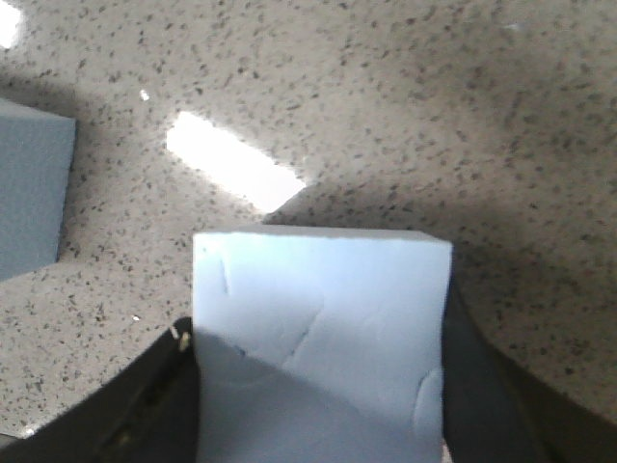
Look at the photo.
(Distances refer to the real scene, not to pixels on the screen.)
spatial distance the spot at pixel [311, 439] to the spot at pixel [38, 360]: 14.7 cm
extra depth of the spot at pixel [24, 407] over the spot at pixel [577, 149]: 5.7 cm
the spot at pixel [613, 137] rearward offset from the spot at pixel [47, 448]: 8.1 cm
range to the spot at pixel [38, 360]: 20.2 cm
